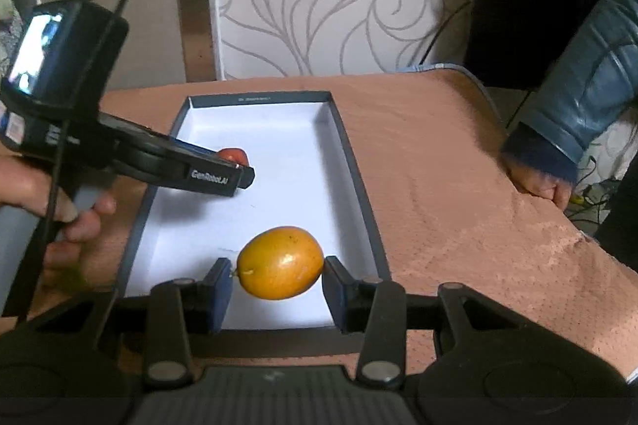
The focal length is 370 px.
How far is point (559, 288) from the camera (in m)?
0.230
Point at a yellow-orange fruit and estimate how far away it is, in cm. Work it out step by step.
Position in the image: (282, 261)
Opposite edges: (240, 284), (319, 244)
Span in the image = √((319 - 240)² + (284 - 244)²) = 89 px
Actual span ≈ 3.5 cm
Distance = focal length · actual span / span in the image = 370 · 3.5 / 89 = 14.6 cm
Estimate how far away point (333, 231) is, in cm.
30.2
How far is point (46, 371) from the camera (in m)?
0.049
